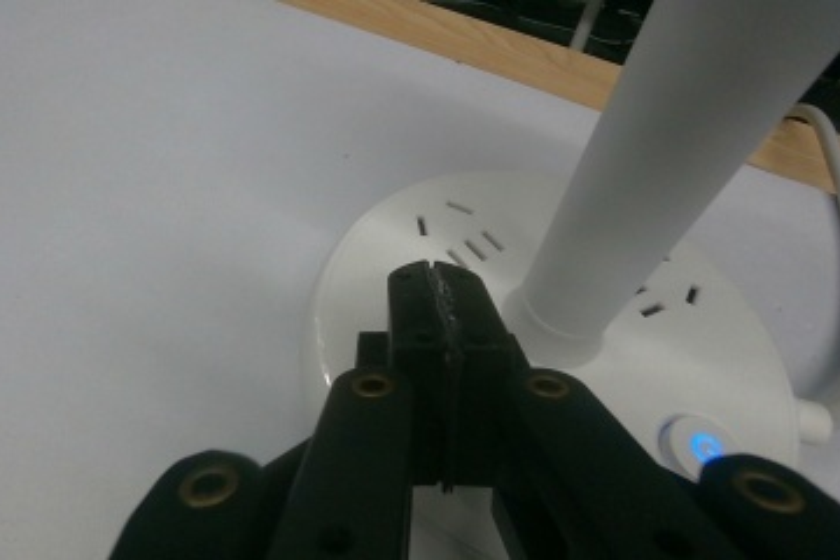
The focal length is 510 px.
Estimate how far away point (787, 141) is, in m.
0.27
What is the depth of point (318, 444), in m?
0.06
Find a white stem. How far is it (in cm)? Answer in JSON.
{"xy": [677, 141], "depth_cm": 7.2}
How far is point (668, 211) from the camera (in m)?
0.08
